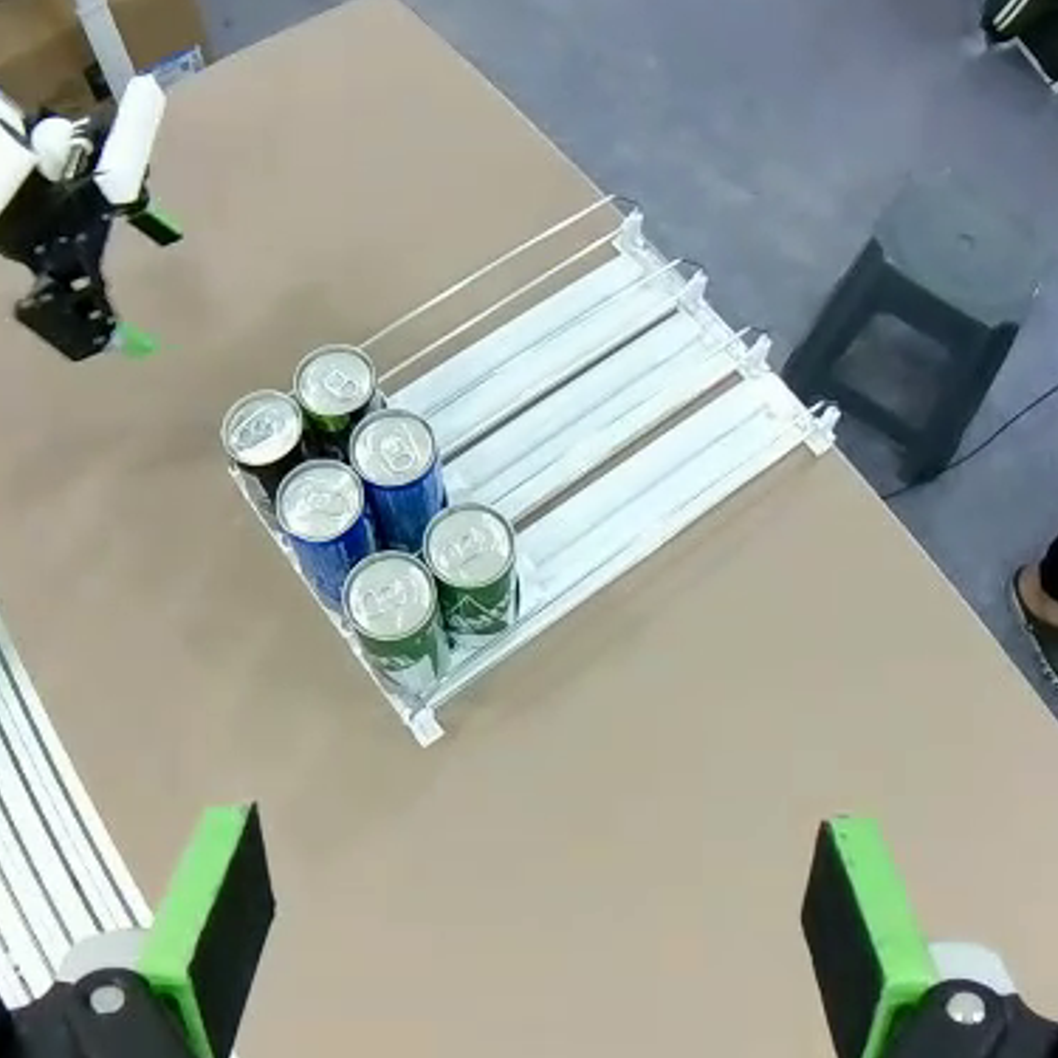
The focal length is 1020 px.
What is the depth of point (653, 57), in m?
2.072
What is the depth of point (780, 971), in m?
0.608
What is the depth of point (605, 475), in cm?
72.9
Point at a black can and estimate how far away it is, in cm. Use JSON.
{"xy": [260, 427], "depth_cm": 61.1}
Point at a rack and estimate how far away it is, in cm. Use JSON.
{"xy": [613, 413], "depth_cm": 74.9}
